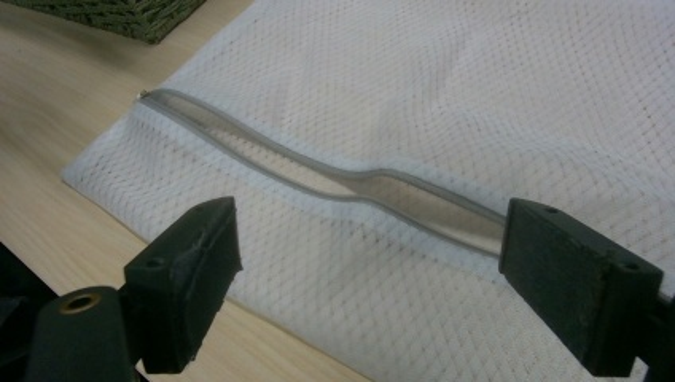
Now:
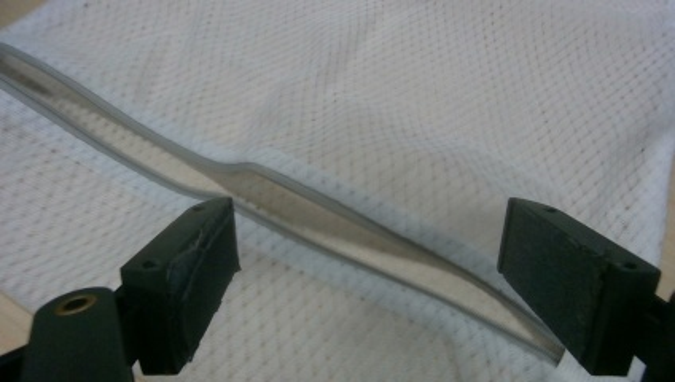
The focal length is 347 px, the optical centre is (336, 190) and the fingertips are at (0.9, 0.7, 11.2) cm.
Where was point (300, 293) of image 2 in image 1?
[436, 277]
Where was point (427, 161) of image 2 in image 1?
[541, 159]
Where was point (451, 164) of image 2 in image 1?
[564, 160]
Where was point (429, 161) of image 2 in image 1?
[543, 159]
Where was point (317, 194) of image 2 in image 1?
[447, 192]
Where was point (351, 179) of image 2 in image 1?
[475, 177]
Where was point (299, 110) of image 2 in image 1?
[412, 123]
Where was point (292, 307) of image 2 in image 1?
[432, 289]
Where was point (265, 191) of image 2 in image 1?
[392, 194]
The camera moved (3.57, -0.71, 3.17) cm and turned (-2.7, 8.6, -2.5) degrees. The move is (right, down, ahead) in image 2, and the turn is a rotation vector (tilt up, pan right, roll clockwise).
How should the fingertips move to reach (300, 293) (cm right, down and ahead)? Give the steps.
Same point in image 1: (436, 277)
Lens distortion: small
With the camera's turn undone = (436, 277) rotated by (2.7, -8.6, 2.5) degrees = (377, 260)
Shift in x = 377 - 300 = 77 px
Pixels from centre = 377 - 336 = 41 px
Depth = (focal length * move right - pixels from centre * move ahead) / shift = (347 * 3.57 - 41 * 3.17) / 77 = (1238.79 - 129.97) / 77 = 1108.82 / 77 = 14.4 cm
Right of the camera = (x - centre x) * depth / focal length = (300 - 336) * 14.4 / 347 = -1.5 cm
Down from the camera = (y - centre y) * depth / focal length = (293 - 190) * 14.4 / 347 = 4.3 cm
Offset = (right, down, depth) - fingertips = (-1.5, 4.3, 14.4) - (0.9, 0.7, 11.2) = (-2.4, 3.6, 3.2) cm
Between the fingers? no
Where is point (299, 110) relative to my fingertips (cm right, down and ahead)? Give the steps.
Same point in image 1: (412, 123)
Lens distortion: small
With the camera's turn undone = (412, 123) rotated by (2.7, -8.6, 2.5) degrees = (362, 110)
Shift in x = 362 - 299 = 63 px
Pixels from centre = 362 - 336 = 26 px
Depth = (focal length * move right - pixels from centre * move ahead) / shift = (347 * 3.57 - 26 * 3.17) / 63 = (1238.79 - 82.42) / 63 = 1156.37 / 63 = 18.4 cm
Right of the camera = (x - centre x) * depth / focal length = (299 - 336) * 18.4 / 347 = -2.0 cm
Down from the camera = (y - centre y) * depth / focal length = (110 - 190) * 18.4 / 347 = -4.2 cm
Offset = (right, down, depth) - fingertips = (-2.0, -4.2, 18.4) - (0.9, 0.7, 11.2) = (-2.9, -4.9, 7.2) cm
Between the fingers? no
